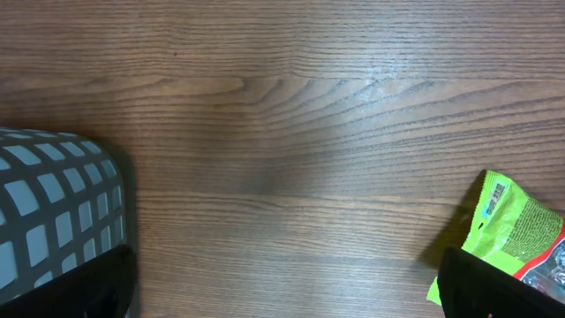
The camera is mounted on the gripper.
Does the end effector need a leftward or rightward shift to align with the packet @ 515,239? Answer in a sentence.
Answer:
It's right for the packet @ 515,239.
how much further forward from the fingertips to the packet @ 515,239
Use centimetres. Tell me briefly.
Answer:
14.3 centimeters forward.
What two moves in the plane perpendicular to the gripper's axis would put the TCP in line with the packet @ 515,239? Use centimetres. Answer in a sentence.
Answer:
Move 22.5 centimeters right and 11.8 centimeters down.
